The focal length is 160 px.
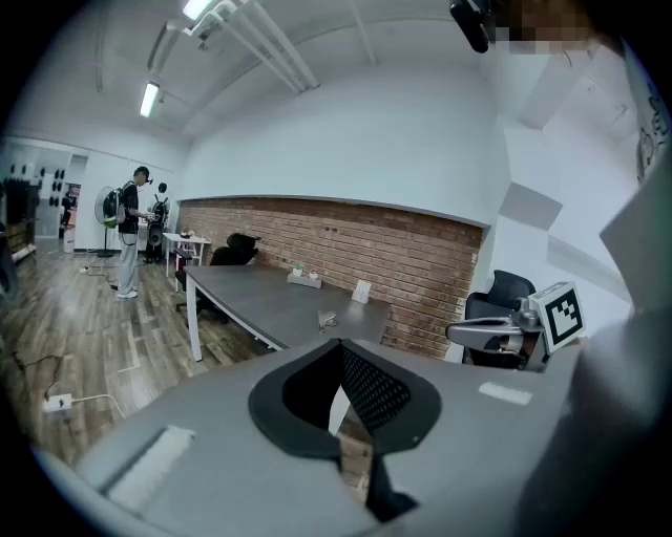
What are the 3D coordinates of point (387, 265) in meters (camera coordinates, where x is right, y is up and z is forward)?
(0.352, -0.004, 1.102)

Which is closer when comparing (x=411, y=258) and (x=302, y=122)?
(x=411, y=258)

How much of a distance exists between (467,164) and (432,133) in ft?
1.081

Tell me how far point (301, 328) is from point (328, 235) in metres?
0.870

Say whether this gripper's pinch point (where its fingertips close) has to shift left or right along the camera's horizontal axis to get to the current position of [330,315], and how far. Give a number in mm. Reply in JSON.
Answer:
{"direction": "left", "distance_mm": 44}

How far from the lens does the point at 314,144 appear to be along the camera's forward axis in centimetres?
116.8

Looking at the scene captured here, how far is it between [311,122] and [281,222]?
102.0 centimetres

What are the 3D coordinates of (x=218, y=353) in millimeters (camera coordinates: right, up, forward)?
(-1033, -769, 1076)

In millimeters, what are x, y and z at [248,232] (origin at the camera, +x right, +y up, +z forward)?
(-1030, 379, 1653)

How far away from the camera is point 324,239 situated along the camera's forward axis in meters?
1.287

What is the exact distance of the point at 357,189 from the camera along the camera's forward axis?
103.9 cm

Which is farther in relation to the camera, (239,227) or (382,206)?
(239,227)

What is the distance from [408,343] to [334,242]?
37.80 inches

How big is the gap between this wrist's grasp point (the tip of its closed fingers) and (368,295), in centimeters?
91.0

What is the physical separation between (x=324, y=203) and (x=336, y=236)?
30.6cm

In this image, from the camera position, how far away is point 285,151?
1292 mm

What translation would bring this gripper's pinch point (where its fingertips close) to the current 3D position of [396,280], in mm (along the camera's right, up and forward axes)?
(401, -54, 972)

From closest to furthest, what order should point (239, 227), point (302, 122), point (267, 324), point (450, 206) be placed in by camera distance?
point (267, 324), point (450, 206), point (302, 122), point (239, 227)

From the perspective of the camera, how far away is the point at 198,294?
53.07 inches

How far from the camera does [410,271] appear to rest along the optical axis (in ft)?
3.431

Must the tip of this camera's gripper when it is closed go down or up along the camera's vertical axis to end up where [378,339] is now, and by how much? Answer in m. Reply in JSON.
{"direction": "down", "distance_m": 0.240}

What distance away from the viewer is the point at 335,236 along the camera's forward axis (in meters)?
1.251

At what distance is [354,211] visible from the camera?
118.9cm

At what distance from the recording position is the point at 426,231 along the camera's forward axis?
0.998m

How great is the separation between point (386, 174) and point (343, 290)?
889 millimetres

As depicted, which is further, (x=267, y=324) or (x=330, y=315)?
(x=330, y=315)

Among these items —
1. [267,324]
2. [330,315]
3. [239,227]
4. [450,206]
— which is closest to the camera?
[267,324]
